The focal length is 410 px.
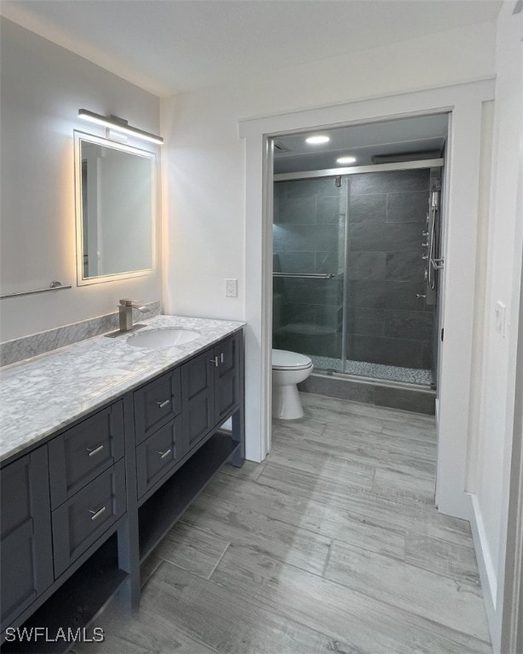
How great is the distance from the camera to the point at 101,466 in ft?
4.33

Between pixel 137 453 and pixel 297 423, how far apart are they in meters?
1.71

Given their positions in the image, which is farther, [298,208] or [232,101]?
[298,208]

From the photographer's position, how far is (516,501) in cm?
119

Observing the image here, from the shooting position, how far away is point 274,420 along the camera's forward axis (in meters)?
3.06

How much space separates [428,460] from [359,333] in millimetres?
1883

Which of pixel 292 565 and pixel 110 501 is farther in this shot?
pixel 292 565

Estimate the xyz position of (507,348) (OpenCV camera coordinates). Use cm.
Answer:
(89, 8, 146)

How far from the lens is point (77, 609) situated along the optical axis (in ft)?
4.37

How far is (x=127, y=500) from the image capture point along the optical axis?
145 cm

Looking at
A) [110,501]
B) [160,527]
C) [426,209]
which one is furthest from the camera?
[426,209]

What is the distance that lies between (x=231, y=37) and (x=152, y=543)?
7.16ft

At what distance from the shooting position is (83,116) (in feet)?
6.30

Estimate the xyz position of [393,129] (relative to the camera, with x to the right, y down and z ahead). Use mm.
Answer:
(887, -1335, 2736)

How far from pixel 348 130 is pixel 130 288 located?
1.76 meters

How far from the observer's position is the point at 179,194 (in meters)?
2.50

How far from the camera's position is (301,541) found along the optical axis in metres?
1.85

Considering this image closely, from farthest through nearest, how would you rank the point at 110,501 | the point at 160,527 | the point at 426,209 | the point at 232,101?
the point at 426,209, the point at 232,101, the point at 160,527, the point at 110,501

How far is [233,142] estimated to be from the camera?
7.54 feet

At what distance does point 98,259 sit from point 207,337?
70 centimetres

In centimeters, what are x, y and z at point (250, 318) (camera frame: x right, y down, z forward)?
(-7, -5, 242)

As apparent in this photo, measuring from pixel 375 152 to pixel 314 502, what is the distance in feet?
9.34

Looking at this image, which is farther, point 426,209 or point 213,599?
point 426,209
